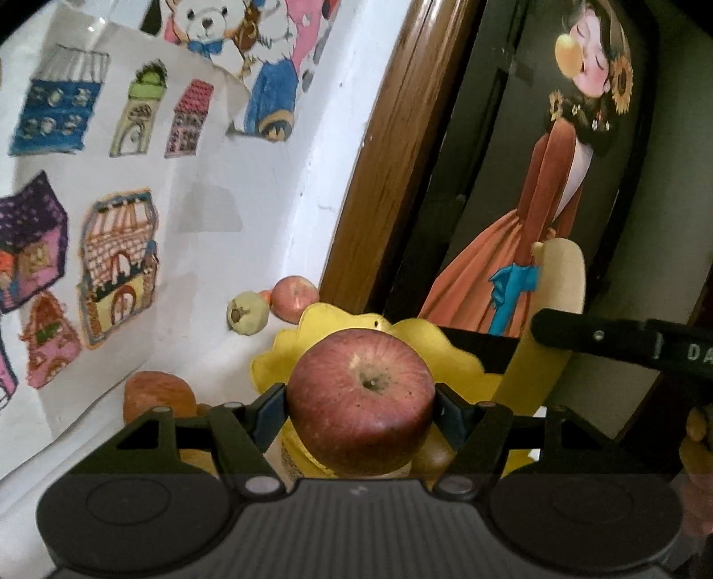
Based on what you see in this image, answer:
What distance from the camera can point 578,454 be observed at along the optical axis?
0.199 ft

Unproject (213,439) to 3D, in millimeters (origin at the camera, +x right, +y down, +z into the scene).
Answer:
(-41, 37, 82)

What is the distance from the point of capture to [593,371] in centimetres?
106.7

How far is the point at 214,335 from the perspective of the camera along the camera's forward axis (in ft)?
1.19

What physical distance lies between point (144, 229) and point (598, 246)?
117.9cm

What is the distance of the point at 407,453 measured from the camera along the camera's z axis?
12.1cm

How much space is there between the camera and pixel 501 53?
1.671 ft

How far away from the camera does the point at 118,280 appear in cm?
18.8

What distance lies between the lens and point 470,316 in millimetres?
839

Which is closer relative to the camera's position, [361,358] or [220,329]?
[361,358]

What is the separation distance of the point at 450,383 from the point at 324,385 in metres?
0.20

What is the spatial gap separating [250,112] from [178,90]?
10.2cm

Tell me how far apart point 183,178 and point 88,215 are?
0.09 metres

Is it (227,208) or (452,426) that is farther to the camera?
(227,208)

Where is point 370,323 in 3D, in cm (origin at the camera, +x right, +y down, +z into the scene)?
(1.2, 1.4, 31.5)

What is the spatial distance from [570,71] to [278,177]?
81.3 centimetres

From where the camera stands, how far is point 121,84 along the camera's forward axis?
0.396ft

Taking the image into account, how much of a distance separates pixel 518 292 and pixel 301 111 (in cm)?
74.4

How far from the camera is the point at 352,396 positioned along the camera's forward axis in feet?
0.41

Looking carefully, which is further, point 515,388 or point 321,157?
point 321,157

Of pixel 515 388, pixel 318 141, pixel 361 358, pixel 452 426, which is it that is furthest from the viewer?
pixel 318 141

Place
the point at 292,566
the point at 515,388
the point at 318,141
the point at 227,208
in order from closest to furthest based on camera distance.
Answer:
the point at 292,566 < the point at 515,388 < the point at 227,208 < the point at 318,141

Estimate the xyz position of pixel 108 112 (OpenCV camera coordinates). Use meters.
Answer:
(-0.145, -0.113, 0.123)
